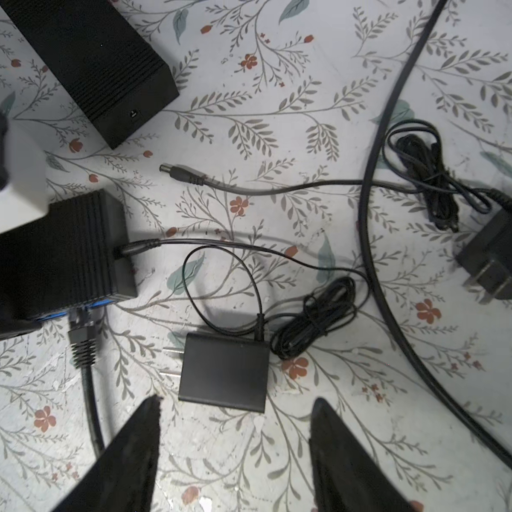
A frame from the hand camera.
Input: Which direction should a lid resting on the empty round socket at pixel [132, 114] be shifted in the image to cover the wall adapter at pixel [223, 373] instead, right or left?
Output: right
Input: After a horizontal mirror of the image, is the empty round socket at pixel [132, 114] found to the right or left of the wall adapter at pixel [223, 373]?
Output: right
